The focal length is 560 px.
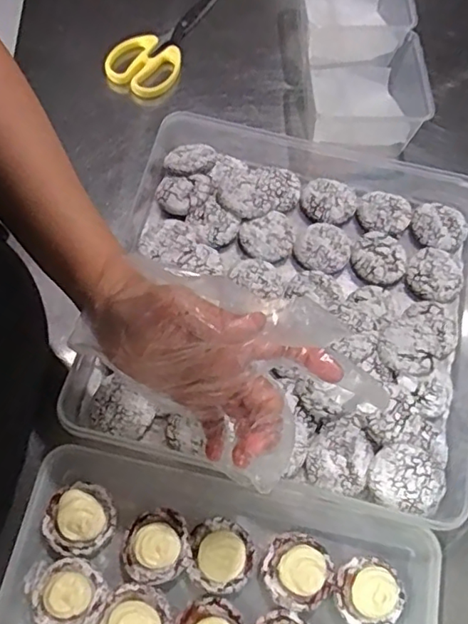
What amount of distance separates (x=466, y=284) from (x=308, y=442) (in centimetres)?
20.4

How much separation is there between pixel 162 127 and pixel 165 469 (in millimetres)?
302

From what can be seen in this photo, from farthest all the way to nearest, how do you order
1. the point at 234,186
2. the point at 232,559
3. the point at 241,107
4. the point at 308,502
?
the point at 241,107 → the point at 234,186 → the point at 308,502 → the point at 232,559

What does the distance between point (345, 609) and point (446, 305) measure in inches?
9.95

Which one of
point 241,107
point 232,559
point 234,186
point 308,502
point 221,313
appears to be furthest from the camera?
point 241,107

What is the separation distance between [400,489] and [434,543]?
0.05 metres

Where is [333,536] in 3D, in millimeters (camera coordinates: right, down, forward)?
(73, 165, 413)

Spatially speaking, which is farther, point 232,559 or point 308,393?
point 308,393

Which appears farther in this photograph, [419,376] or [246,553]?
[419,376]

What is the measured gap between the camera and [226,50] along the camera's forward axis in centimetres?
60.3

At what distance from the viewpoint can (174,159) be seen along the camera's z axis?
20.01 inches

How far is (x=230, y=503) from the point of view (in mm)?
413

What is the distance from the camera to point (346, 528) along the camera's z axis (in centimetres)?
41.5

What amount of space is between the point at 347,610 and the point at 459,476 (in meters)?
0.13

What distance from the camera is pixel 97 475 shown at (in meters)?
0.41

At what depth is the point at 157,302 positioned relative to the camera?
0.29 metres

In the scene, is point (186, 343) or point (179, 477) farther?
point (179, 477)

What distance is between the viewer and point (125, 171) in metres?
0.53

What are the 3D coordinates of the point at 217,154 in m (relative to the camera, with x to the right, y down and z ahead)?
(-0.015, -0.144, 0.517)

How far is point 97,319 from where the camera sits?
315mm

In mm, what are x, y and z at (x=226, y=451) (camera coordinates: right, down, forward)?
(-5, 86, 342)

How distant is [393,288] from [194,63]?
1.054ft

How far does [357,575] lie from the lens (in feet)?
1.26
